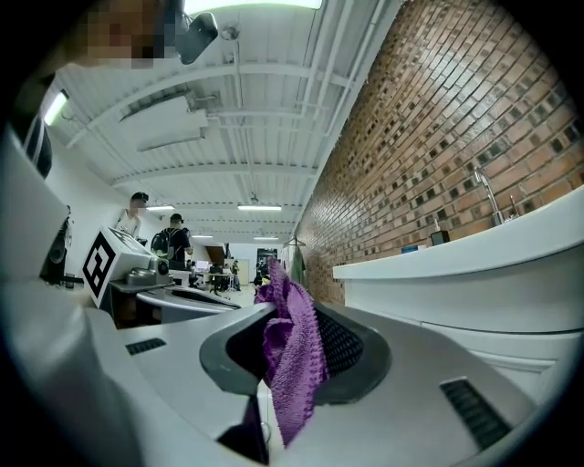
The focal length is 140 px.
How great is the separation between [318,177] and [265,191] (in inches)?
62.68

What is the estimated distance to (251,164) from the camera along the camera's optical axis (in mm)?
2496

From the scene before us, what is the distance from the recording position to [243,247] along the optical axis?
16.203 feet

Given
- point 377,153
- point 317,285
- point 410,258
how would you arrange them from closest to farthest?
1. point 410,258
2. point 377,153
3. point 317,285

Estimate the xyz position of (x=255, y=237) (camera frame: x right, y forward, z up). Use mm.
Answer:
(-1356, 4728, -116)

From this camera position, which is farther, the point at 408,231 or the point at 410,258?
the point at 408,231

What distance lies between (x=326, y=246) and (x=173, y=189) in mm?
4128

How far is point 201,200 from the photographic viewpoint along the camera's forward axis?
142.27 inches

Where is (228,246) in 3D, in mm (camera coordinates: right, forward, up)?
(-2447, 4807, -461)

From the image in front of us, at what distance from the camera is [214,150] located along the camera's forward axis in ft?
6.909

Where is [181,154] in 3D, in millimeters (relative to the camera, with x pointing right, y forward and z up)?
(-2230, 2024, 1571)

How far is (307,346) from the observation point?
0.067 m

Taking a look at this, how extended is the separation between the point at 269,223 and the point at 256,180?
1.739 meters

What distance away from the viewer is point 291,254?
2674 millimetres

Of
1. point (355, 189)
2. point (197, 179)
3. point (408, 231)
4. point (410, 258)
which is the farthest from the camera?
point (197, 179)

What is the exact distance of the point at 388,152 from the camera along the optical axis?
0.786 meters

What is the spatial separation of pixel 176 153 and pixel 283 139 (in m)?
2.129

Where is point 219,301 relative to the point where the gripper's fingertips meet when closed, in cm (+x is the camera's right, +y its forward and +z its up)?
(-8.3, 3.8, -2.8)

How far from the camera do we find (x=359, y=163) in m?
1.149

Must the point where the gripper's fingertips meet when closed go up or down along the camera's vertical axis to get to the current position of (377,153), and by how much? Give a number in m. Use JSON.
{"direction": "up", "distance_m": 0.691}

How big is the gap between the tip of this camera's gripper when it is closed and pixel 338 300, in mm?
1692

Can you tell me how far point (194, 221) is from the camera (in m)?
4.165

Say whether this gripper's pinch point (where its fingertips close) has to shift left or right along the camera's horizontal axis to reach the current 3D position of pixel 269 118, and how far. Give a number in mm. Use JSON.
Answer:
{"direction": "left", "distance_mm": 339}

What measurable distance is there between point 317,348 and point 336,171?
192.5 centimetres

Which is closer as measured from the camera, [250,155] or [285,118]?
[285,118]

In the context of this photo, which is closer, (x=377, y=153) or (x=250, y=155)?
(x=377, y=153)

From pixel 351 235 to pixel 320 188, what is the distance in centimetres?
130.5
